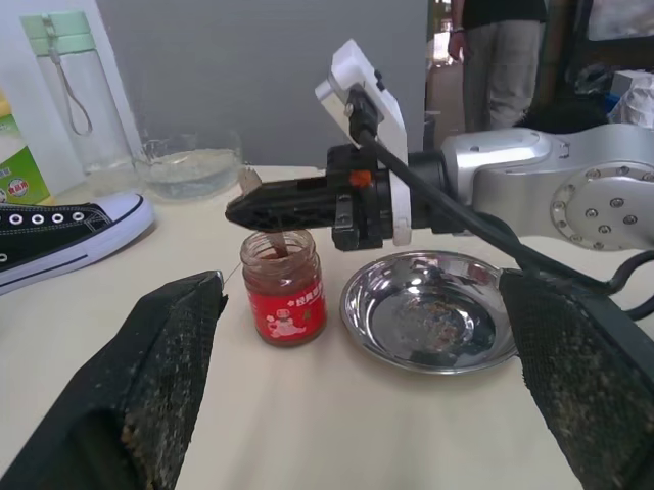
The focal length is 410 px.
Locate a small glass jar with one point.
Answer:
(285, 297)

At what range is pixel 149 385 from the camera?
0.203ft

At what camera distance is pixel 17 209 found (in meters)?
0.415

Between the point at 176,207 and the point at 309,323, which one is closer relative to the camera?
the point at 309,323

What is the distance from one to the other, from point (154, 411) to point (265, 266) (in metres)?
0.204

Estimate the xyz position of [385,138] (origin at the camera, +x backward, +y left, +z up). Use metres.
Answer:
(-0.207, -0.032, 0.058)

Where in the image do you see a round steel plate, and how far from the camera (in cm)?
(429, 317), 31.1 cm

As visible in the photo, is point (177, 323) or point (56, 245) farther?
point (56, 245)

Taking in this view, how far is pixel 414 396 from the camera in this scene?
0.260 meters

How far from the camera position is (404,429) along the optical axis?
241 mm

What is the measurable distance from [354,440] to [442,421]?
5.6 centimetres

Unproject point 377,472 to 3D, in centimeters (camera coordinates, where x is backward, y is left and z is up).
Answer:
(-22.1, -3.0, -12.4)

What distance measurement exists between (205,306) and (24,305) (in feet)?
1.338

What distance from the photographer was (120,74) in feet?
2.378

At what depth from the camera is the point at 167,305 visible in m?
0.074

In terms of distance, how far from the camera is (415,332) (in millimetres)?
301

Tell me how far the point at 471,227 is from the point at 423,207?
0.140ft

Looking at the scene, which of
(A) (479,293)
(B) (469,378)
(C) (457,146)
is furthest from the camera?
(A) (479,293)

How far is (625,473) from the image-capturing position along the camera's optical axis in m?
0.059
